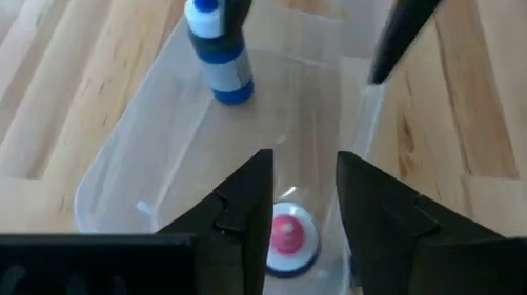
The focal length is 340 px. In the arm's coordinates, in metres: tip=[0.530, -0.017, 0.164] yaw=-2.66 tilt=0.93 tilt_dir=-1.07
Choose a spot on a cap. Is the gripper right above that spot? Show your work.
Cap: pixel (290, 231)
Where the gripper would land: (300, 250)
Gap right in the picture ≈ -0.006 m
Gap up in the picture ≈ 0.011 m
Picture right, in the arm's axes = (cos(yaw), sin(yaw)) = (cos(-2.66), sin(-2.66)) = (-0.886, -0.463)
Picture up, in the arm's axes = (-sin(yaw), cos(yaw)) = (0.463, -0.886)
Move = gap right × picture right + gap up × picture up = -0.006 × (-0.886, -0.463) + 0.011 × (0.463, -0.886) = (0.010, -0.007) m
Target = tip + move = (0.530, -0.017) + (0.010, -0.007) = (0.540, -0.024) m
Length of the move = √(0.010² + (-0.007)²) = 0.012 m
Lined up (within 0.02 m)? 0.012 < 0.02, so yes
